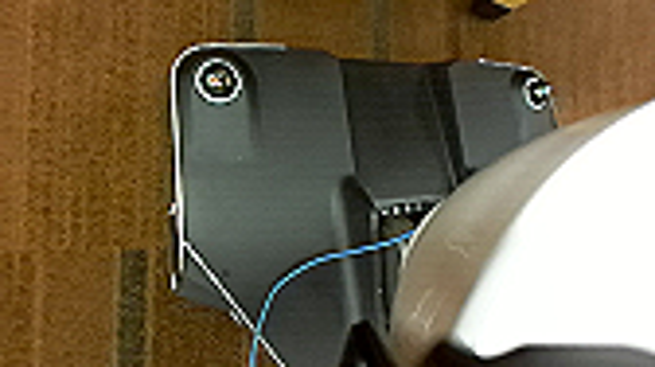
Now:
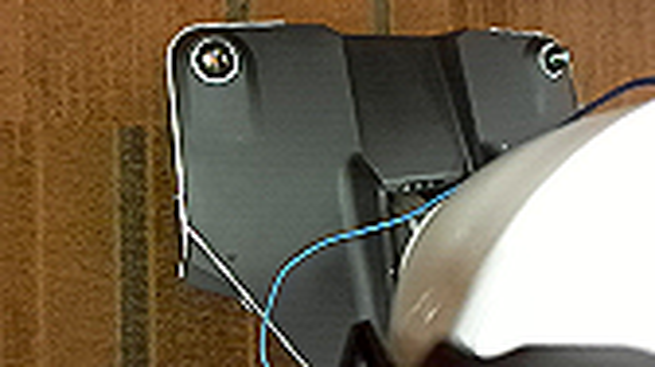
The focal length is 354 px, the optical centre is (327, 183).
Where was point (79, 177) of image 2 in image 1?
[79, 304]
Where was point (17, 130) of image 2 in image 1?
[16, 260]
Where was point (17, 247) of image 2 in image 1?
out of view
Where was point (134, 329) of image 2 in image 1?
out of view
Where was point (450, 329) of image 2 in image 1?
on the gripper
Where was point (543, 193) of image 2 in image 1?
moved
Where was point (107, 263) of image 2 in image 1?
out of view
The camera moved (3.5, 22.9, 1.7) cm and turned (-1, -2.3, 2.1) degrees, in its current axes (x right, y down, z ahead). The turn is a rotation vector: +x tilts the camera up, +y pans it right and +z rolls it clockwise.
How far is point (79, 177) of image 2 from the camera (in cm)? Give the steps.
Same point in image 1: (79, 304)
Lens distortion: small
Corrected for the turn = (79, 304) rotated by (1, 2.3, -2.1) degrees = (105, 303)
Parallax in y = 303 - 177 = 126 px
Pixels from centre = 303 - 183 = 120 px
Depth = (focal length * move down - pixels from centre * move ahead) / parallax = (354 * 22.9 - 120 * 1.7) / 126 = (8106.6 - 204) / 126 = 7902.6 / 126 = 62.7 cm
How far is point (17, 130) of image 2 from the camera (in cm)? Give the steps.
Same point in image 1: (16, 260)
Lens distortion: small
Corrected for the turn = (16, 260) rotated by (1, 2.3, -2.1) degrees = (44, 262)
Parallax in y = 262 - 130 = 132 px
Pixels from centre = 262 - 183 = 79 px
Depth = (focal length * move down - pixels from centre * move ahead) / parallax = (354 * 22.9 - 79 * 1.7) / 132 = (8106.6 - 134.3) / 132 = 7972.3 / 132 = 60.4 cm
